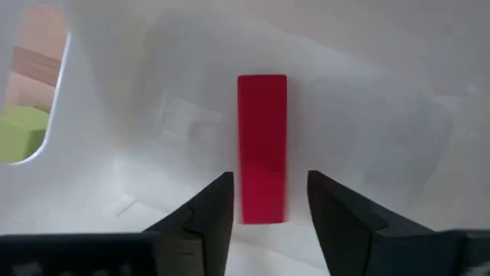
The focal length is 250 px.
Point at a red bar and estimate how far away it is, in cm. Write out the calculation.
Location: (261, 146)
Edge pixels: (262, 74), (262, 224)
Size in the image = 224 - 74 = 150 px
Actual size ≈ 7.8 cm
Depth = focal length * actual size / size in the image = 250 * 7.8 / 150 = 13.0 cm
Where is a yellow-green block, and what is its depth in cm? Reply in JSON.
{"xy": [21, 132], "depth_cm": 12.8}
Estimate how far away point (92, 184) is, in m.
0.144
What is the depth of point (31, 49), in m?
0.155
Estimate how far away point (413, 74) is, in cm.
13.8
